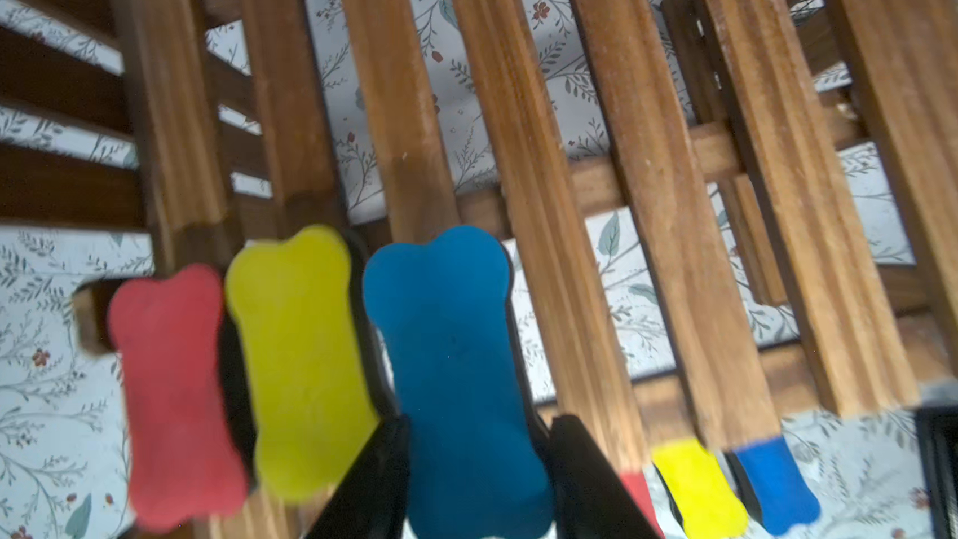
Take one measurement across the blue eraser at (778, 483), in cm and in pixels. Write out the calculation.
True size ≈ 3.6 cm
Edge pixels: (743, 501), (800, 473)
Size in pixels = sqrt((800 - 743)^2 + (501 - 473)^2) = 64 px
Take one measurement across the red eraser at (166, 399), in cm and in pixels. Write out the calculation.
True size ≈ 3.0 cm
Edge pixels: (126, 405), (221, 392)
Size in pixels = sqrt((221 - 126)^2 + (405 - 392)^2) = 96 px
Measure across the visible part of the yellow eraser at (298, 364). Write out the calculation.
True size ≈ 3.4 cm
Edge pixels: (247, 374), (359, 354)
Size in pixels = sqrt((359 - 247)^2 + (374 - 354)^2) = 114 px
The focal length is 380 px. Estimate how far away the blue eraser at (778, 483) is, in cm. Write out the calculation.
Depth = focal length * true size / size in pixels = 380 * 3.6 / 64 = 21.4 cm
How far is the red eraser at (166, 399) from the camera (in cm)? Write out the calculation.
Depth = focal length * true size / size in pixels = 380 * 3.0 / 96 = 11.9 cm
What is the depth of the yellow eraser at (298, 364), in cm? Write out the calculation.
Depth = focal length * true size / size in pixels = 380 * 3.4 / 114 = 11.3 cm
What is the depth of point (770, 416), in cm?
11.3
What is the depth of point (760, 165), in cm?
11.7
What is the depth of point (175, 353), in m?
0.113
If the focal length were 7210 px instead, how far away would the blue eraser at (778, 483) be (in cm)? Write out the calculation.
Depth = focal length * true size / size in pixels = 7210 * 3.6 / 64 = 405.6 cm
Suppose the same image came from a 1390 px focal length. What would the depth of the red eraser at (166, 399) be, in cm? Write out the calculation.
Depth = focal length * true size / size in pixels = 1390 * 3.0 / 96 = 43.4 cm
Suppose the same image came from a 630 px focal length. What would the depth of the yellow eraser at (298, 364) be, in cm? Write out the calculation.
Depth = focal length * true size / size in pixels = 630 * 3.4 / 114 = 18.8 cm
